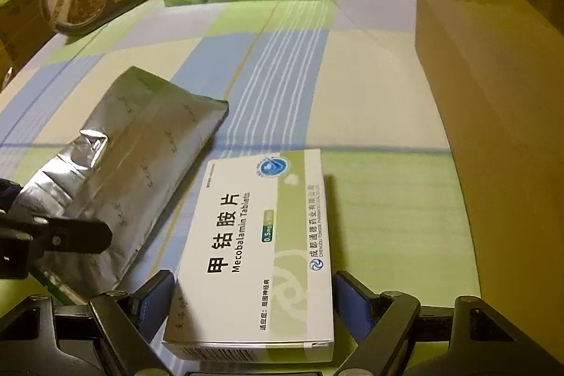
Query: Compared with the white carton at (252, 297), is the silver foil pouch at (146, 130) on the right or the left in the picture?
Result: Left
Query: To put the white carton at (252, 297) at the silver foil pouch, which way in the frame must it move? Answer with up or down.
Result: Up
Query: Is the white carton at (252, 297) too wide for gripper fingers that max out at 30 mm? (Y/N)
Result: Y
